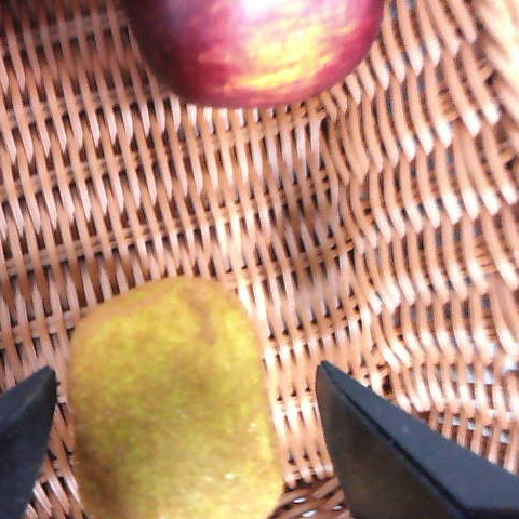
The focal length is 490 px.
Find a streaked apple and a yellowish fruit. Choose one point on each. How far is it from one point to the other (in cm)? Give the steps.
Streaked apple: pixel (255, 44), depth ≈ 11.6 cm
Yellowish fruit: pixel (174, 401), depth ≈ 11.1 cm
Gap in the image plane ≈ 8.5 cm
Depth gap = 11.6 - 11.1 = 0.5 cm
Total distance = √(gap in the image plane² + depth gap²) = √(8.5² + 0.5²) = 8.5 cm
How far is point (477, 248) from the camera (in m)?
0.13
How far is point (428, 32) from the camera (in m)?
0.13
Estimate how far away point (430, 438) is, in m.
0.09
